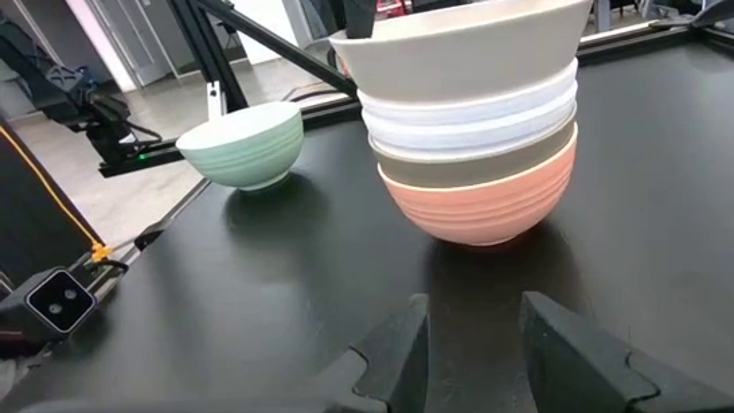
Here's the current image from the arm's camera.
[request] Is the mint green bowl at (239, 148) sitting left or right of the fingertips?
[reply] left
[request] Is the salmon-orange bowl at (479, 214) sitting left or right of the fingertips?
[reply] right
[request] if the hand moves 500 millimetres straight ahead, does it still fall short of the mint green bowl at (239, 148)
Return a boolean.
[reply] false
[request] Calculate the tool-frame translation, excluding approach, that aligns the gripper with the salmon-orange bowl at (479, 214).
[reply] right 20 millimetres, down 29 millimetres
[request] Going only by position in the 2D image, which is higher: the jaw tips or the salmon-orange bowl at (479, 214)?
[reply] the salmon-orange bowl at (479, 214)
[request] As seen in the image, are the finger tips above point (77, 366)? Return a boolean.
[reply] true
